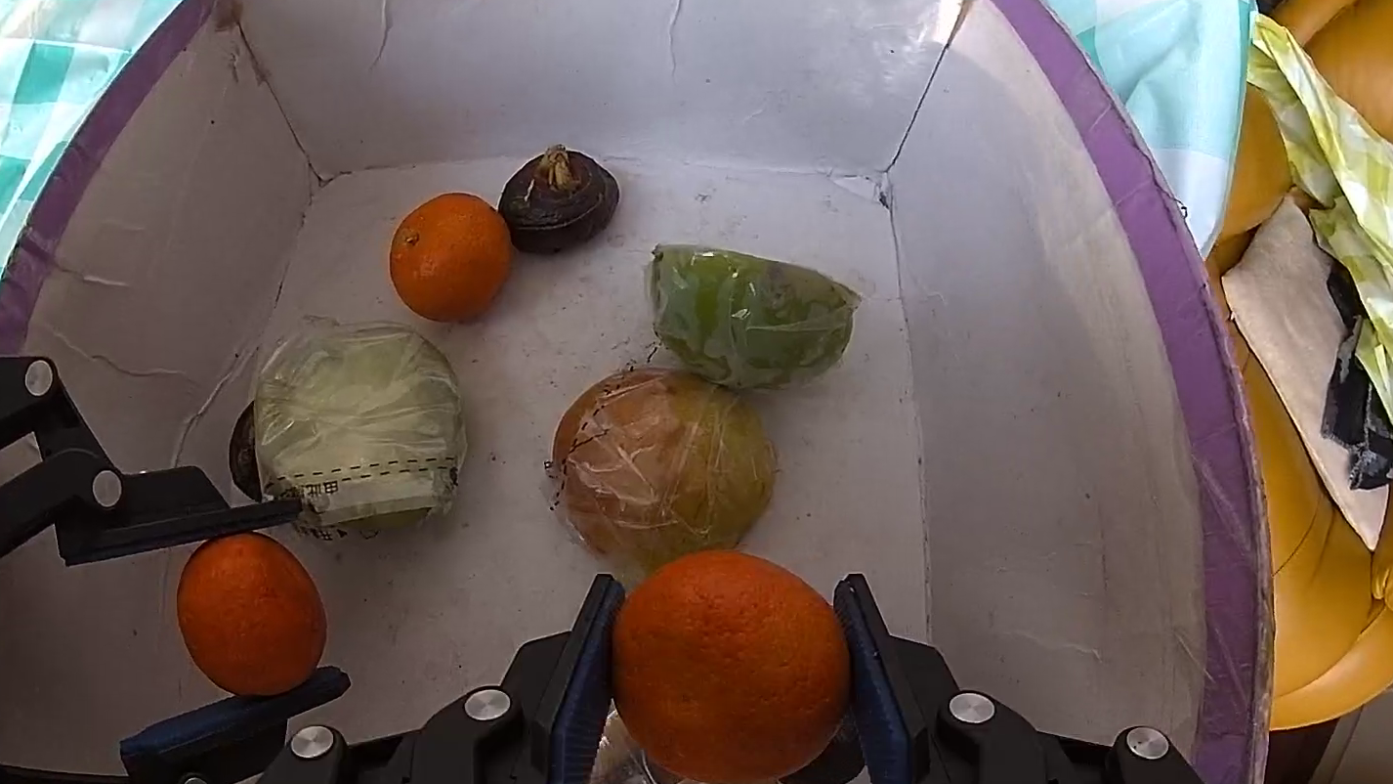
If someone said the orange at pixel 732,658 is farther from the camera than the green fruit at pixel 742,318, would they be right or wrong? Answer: Wrong
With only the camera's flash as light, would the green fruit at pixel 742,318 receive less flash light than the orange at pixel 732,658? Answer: Yes
